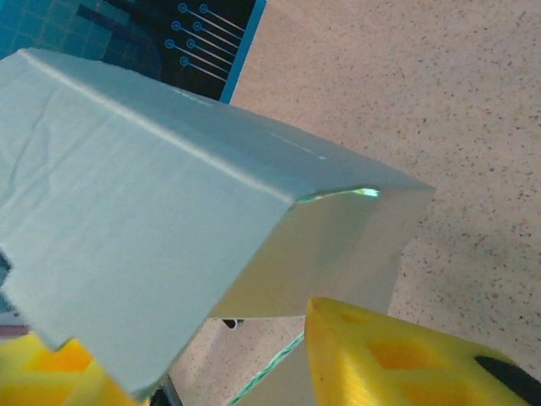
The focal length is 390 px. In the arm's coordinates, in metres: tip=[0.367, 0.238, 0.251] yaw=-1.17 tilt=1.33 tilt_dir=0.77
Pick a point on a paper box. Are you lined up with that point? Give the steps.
Paper box: pixel (148, 208)
Where the gripper would land if lowered vertically: right of the image
Gap right in the image ≈ 0.025 m (measured in the arm's xy plane; from this camera angle, the point appears left of the landing spot)
Gap up in the image ≈ 0.006 m
Image right, in the arm's axes = (cos(yaw), sin(yaw)) = (cos(-1.17), sin(-1.17)) = (0.390, -0.921)
Image up, in the arm's axes = (-sin(yaw), cos(yaw)) = (0.921, 0.390)
Move = gap right × image right + gap up × image up = 0.025 × (0.390, -0.921) + 0.006 × (0.921, 0.390) = (0.015, -0.021) m
Target = tip + move = (0.367, 0.238) + (0.015, -0.021) = (0.382, 0.217) m
Length of the move = √(0.015² + (-0.021)²) = 0.026 m
Lined up (within 0.02 m)? 0.026 ≥ 0.02, so no
